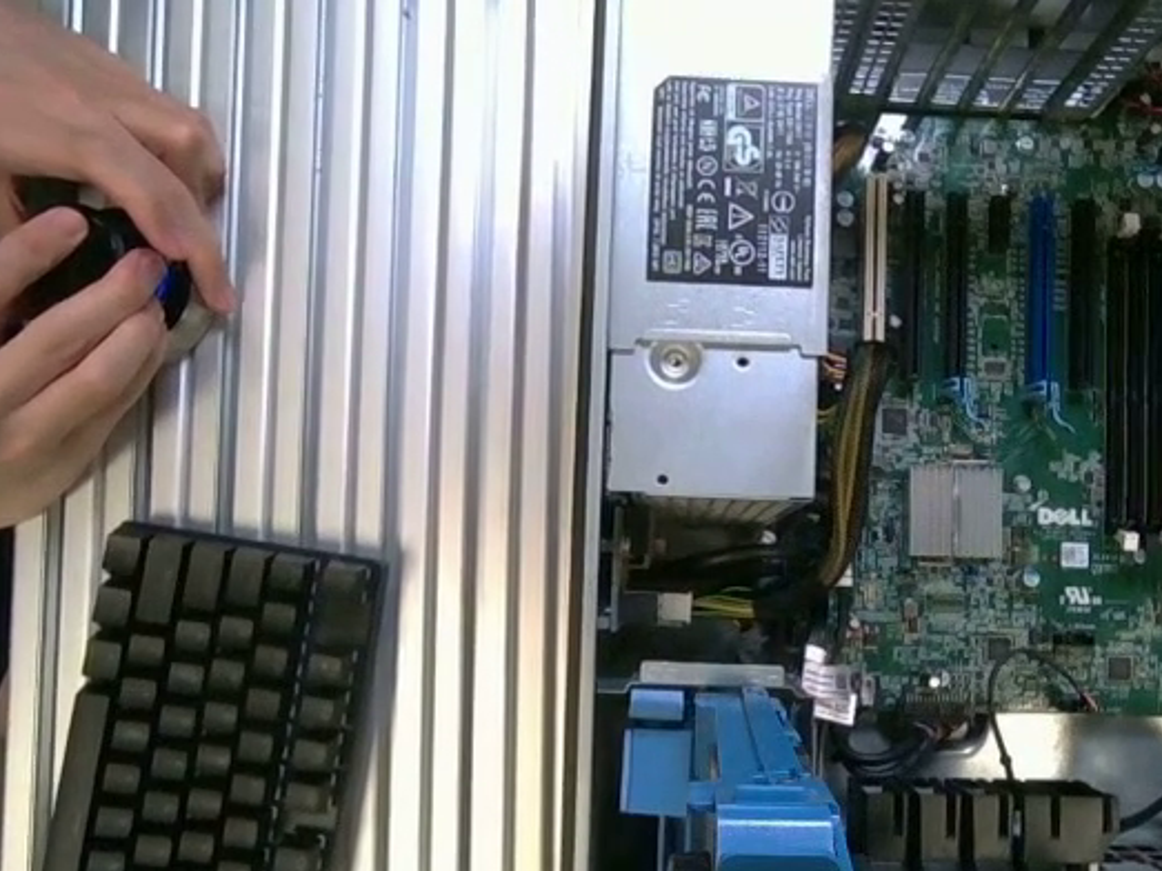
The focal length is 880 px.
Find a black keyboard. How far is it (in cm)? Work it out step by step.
Pixel: (232, 645)
Edges: (61, 786), (331, 839)
Span in the image = √((331 - 61)² + (839 - 786)²) = 275 px
True span ≈ 11.7 cm
Distance = focal length · true span / span in the image = 880 · 11.7 / 275 = 37.4 cm
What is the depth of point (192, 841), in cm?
37.6
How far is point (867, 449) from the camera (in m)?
0.330
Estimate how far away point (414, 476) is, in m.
0.425
